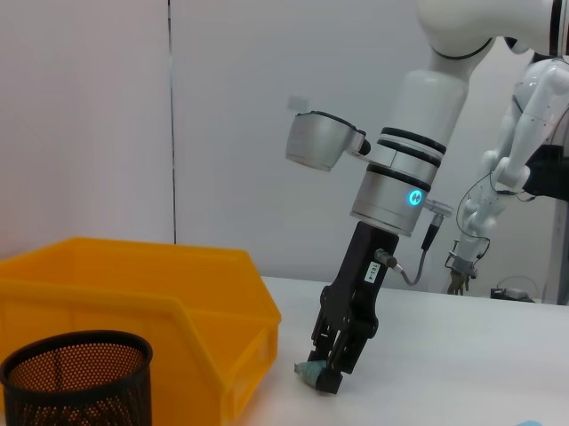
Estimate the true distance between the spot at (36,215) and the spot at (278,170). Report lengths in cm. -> approx. 36.9cm
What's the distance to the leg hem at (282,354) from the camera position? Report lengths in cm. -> This image doesn't seem to have a leg hem in it.
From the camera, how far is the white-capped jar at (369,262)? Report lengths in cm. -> I can't see the white-capped jar here.
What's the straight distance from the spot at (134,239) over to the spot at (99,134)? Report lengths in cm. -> approx. 16.5cm
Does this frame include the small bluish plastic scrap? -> yes
